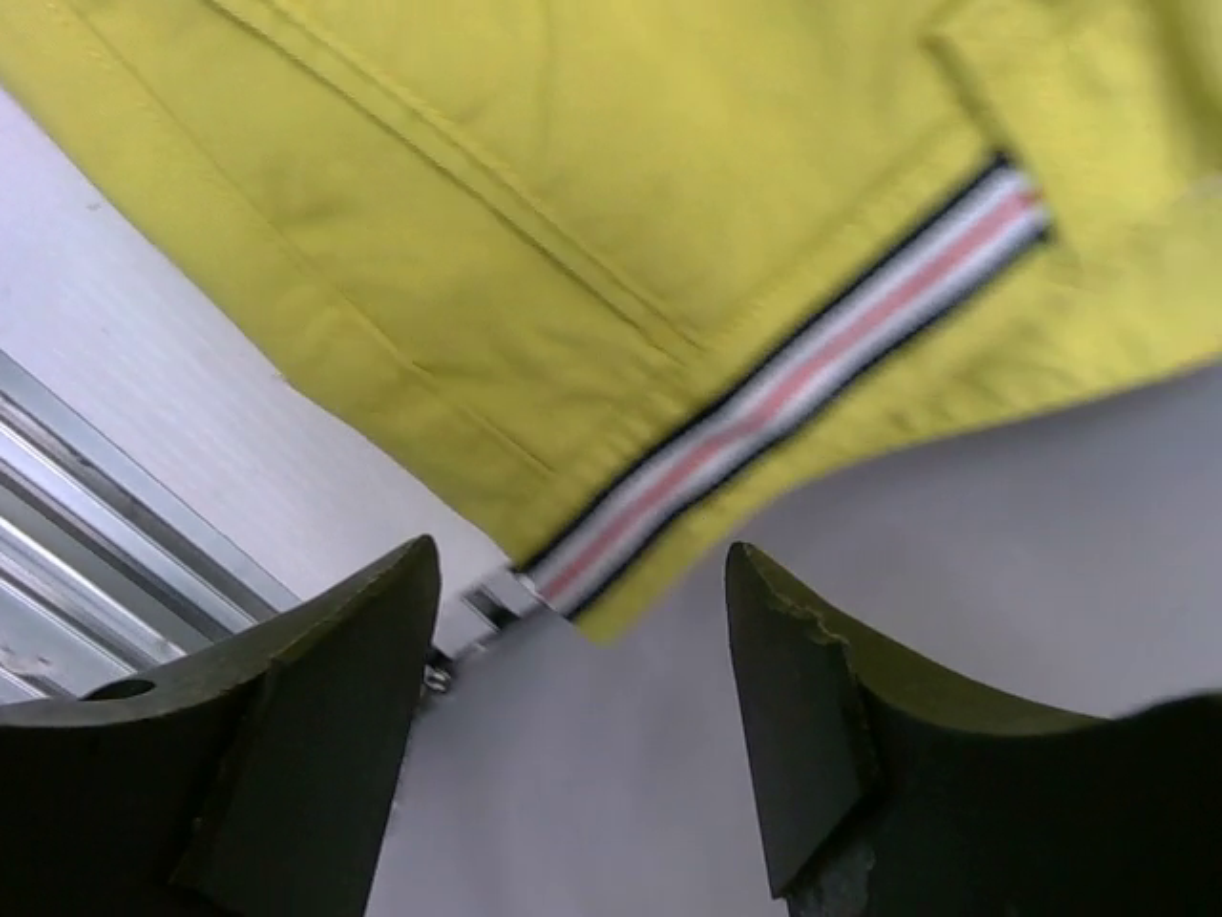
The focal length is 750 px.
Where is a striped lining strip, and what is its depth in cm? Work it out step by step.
Position in the image: (802, 365)
Endpoints: (758, 363), (809, 423)
Size in pixels = sqrt((809 - 758)^2 + (423 - 363)^2) = 79 px
Physical size ≈ 1.9 cm
Depth = focal length * physical size / size in pixels = 750 * 1.9 / 79 = 18.0 cm
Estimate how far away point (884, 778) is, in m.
0.07
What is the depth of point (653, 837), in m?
0.19
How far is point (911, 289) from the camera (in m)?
0.16
